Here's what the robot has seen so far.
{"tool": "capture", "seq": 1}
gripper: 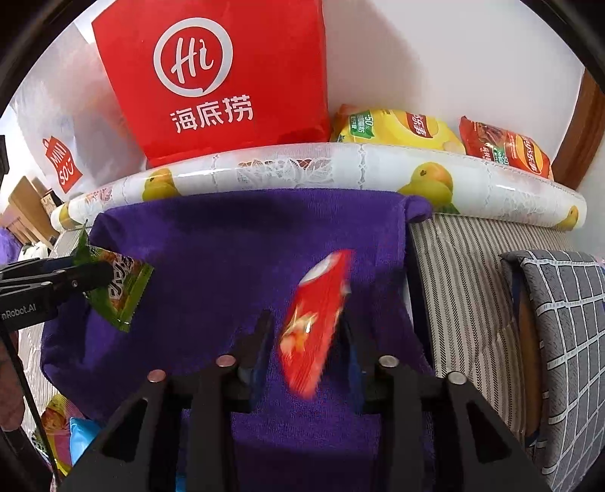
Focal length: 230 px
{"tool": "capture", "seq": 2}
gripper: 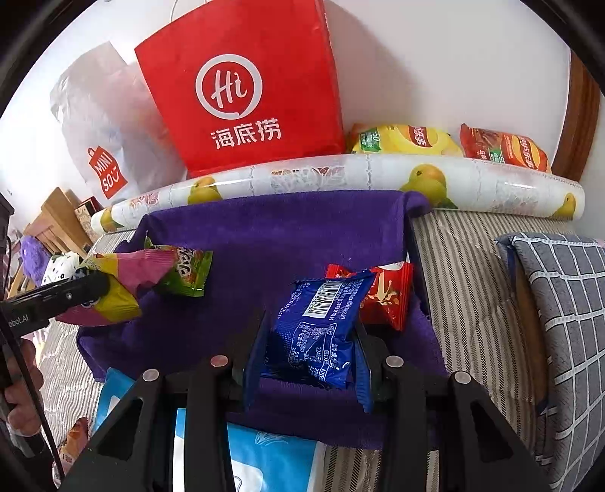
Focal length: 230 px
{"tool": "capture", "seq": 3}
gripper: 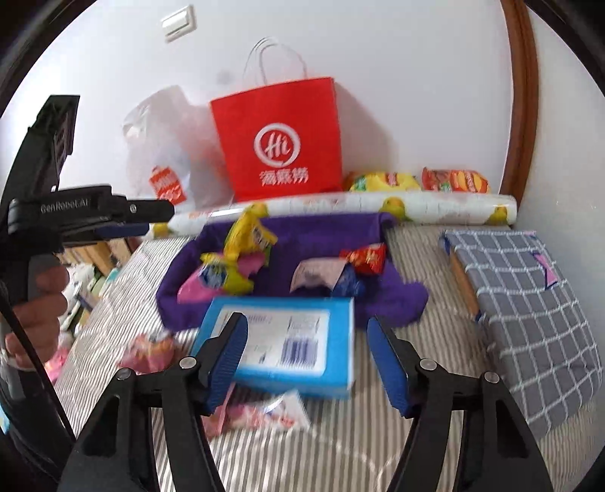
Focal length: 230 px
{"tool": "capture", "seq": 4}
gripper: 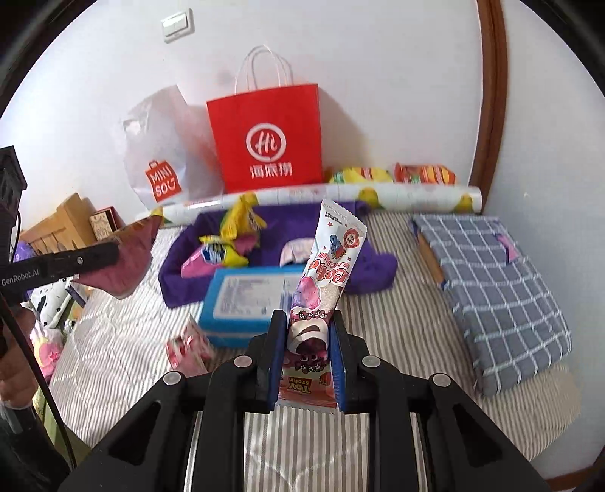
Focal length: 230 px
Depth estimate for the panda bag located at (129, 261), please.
About 15.1 cm.
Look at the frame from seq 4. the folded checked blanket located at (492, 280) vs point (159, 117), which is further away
Point (159, 117).
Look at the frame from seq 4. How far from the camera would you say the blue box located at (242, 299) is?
About 25.2 cm.
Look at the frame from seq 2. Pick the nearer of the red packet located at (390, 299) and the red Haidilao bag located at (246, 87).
The red packet.
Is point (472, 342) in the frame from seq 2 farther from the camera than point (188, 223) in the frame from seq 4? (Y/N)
N.
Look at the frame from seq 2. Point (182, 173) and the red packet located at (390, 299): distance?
About 35.2 cm.
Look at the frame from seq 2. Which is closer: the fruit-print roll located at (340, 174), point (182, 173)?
The fruit-print roll located at (340, 174).
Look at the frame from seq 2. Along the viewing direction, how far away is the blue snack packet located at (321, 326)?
About 9.9 cm.
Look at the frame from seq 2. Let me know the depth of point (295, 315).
About 10.9 cm.
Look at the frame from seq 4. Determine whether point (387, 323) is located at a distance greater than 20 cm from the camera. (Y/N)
Y.
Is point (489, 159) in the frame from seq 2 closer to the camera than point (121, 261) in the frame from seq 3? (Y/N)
Y.
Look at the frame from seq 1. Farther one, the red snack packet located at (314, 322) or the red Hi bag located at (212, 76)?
The red Hi bag.
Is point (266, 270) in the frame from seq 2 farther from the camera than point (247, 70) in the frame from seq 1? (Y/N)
Y.
